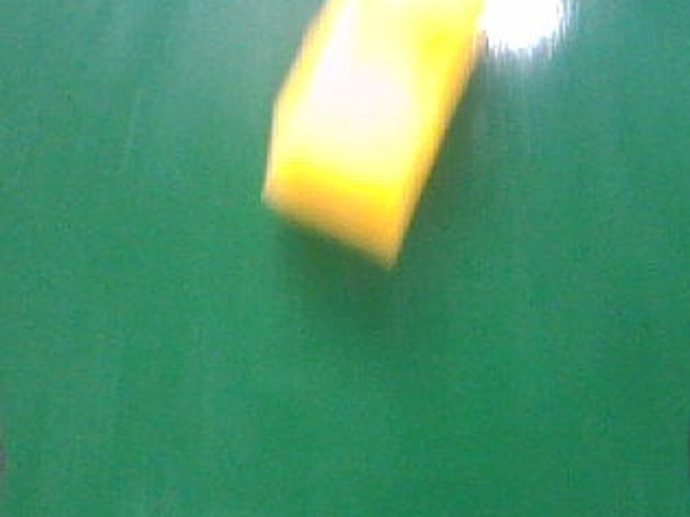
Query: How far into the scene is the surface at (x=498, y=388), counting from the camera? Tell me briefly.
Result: Maybe 24.7 cm.
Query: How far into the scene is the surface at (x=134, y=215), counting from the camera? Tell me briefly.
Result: Maybe 25.7 cm.
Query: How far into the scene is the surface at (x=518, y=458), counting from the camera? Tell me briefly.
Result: Maybe 24.4 cm.
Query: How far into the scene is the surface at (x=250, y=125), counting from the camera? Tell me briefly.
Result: Maybe 25.8 cm.
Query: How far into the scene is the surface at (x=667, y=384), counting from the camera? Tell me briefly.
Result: Maybe 24.6 cm.
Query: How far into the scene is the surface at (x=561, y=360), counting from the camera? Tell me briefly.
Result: Maybe 24.8 cm.
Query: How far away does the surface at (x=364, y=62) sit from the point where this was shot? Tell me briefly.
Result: Approximately 21.3 cm.
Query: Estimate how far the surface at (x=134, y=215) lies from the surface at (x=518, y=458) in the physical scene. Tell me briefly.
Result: Somewhere around 10.3 cm.
